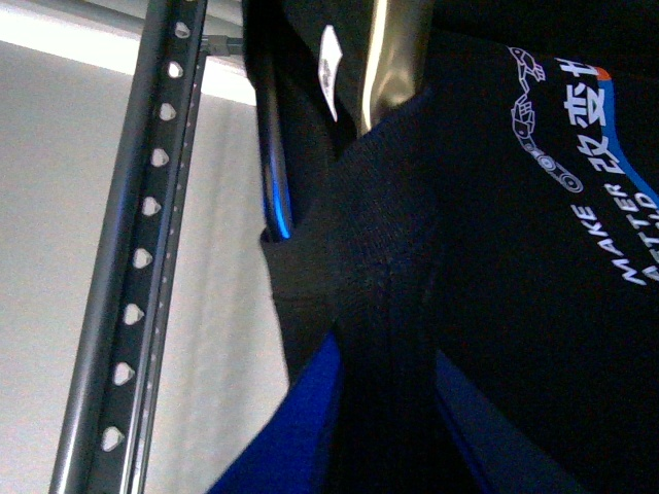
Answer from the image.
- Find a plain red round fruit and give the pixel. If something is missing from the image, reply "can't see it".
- can't see it
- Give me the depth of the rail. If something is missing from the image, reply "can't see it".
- 407 millimetres.
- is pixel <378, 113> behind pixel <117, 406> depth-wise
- No.
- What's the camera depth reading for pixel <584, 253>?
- 233 millimetres.
